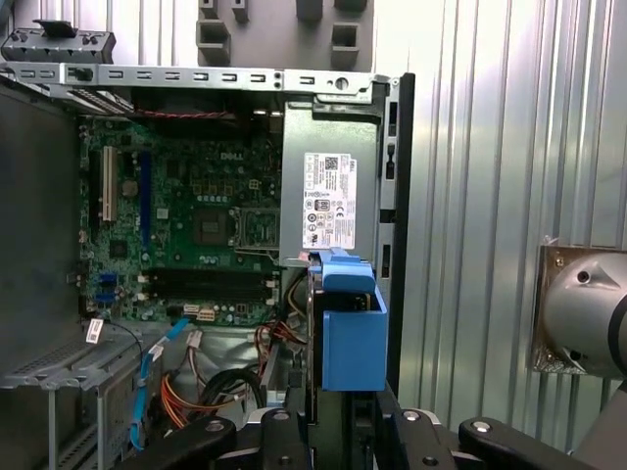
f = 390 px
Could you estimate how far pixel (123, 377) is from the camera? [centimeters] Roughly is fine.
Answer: Maybe 38 centimeters.
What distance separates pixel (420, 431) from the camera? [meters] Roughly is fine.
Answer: 0.10 meters or so.
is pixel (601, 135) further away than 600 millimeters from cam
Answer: No
